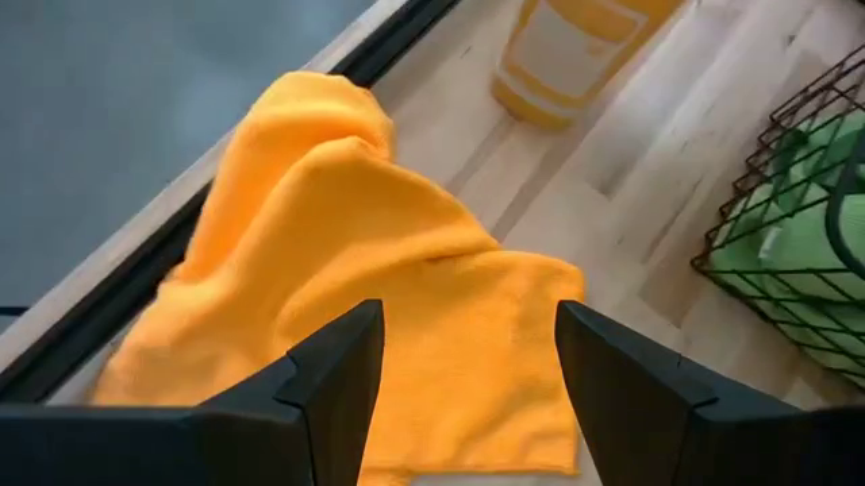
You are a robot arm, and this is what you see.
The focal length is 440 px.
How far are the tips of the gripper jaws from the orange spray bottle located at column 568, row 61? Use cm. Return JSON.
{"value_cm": 20.7}
